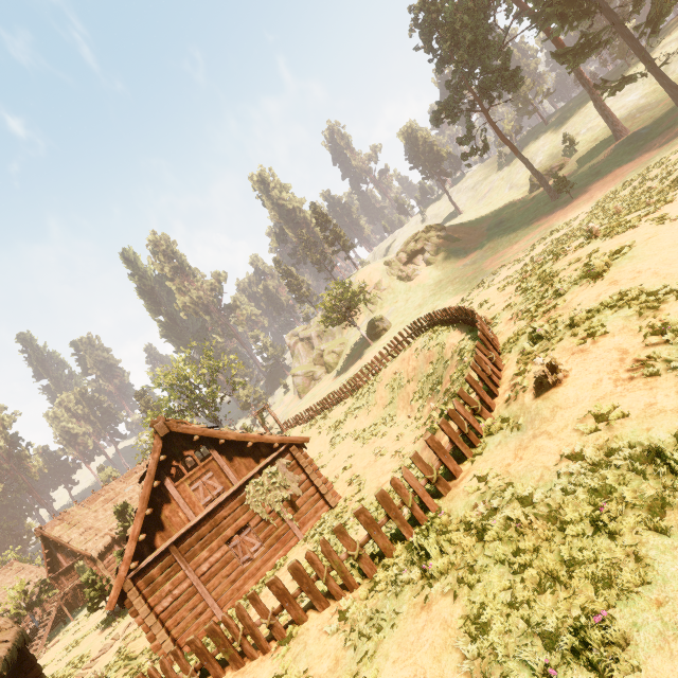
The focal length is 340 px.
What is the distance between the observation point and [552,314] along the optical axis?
438 inches

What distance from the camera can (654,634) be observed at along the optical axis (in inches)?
143

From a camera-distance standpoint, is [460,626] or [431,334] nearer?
[460,626]

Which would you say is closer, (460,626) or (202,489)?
(460,626)

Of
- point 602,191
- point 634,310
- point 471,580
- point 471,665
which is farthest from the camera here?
point 602,191

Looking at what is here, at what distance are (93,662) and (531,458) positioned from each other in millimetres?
23971

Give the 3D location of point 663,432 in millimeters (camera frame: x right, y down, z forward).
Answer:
(5242, 1514, 5473)

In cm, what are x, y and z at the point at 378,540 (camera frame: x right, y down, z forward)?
(90, 457, 768)

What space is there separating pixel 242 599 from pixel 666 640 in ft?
47.6

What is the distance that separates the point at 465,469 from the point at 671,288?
6.46 m

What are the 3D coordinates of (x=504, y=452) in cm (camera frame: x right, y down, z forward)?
(388, 267, 794)

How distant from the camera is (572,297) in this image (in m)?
11.0

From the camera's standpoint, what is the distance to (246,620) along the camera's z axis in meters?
7.72

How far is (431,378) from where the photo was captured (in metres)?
19.0

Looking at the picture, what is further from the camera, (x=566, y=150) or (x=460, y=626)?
(x=566, y=150)

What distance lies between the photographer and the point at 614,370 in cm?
732

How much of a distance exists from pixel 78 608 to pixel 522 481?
41809 millimetres

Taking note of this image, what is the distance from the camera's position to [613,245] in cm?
1197

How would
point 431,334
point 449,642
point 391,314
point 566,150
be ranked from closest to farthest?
point 449,642 < point 431,334 < point 391,314 < point 566,150

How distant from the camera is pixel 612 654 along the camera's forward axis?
3.58m

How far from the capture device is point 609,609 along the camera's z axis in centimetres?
405

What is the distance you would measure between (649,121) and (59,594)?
76.5 m

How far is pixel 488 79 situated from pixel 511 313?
145ft
